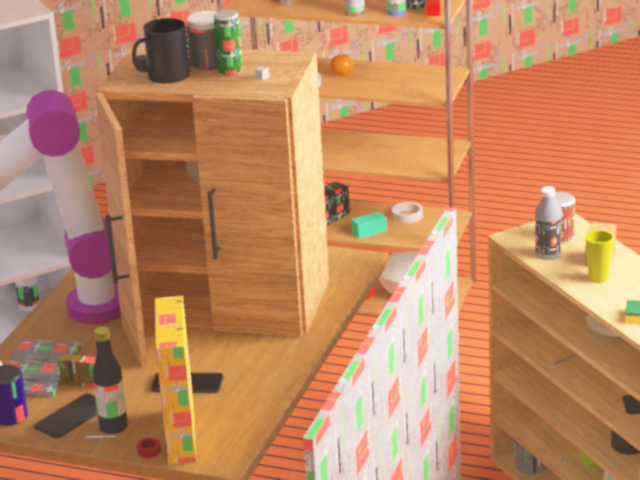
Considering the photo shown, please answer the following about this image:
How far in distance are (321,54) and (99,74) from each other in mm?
869

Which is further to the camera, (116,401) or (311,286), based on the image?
(311,286)

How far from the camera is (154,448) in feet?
12.567

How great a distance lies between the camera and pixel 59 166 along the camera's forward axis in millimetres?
4155

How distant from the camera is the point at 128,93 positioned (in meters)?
4.036

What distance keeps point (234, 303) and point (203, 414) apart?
1.111ft

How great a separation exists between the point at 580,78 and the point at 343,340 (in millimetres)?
2078

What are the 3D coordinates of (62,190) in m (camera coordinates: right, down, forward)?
(-0.567, -0.109, 4.186)

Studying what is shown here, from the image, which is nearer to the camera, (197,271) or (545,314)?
(197,271)

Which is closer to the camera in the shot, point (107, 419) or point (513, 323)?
point (107, 419)

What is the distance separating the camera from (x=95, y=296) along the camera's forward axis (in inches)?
169.97

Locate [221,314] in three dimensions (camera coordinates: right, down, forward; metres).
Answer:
(-0.220, 0.166, 4.235)

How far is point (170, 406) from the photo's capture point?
374.6 cm

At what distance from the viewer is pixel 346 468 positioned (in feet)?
12.637

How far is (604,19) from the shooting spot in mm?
7494

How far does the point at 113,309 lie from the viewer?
4316mm

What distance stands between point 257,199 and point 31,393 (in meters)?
0.637

